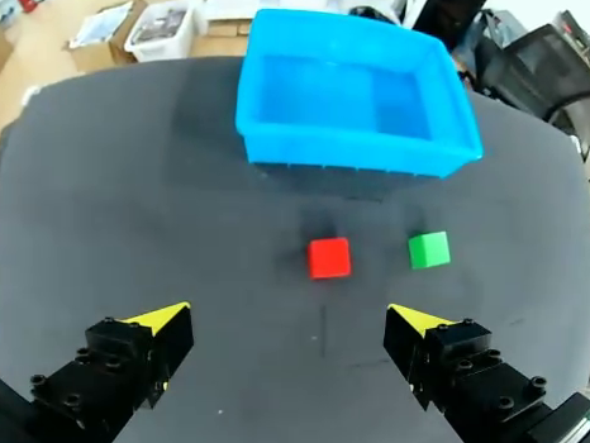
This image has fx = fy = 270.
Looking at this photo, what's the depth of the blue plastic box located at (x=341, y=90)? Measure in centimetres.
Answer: The blue plastic box located at (x=341, y=90) sits about 28.8cm away.
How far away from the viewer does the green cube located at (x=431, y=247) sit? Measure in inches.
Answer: It's roughly 8.7in from the lens.
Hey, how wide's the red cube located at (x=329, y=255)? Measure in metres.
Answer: I'd estimate 0.032m.
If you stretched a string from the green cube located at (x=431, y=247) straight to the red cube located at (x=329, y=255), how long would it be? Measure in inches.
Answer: About 3.9in, straight-line.
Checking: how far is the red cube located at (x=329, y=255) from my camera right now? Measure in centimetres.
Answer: It's 21.2cm away.
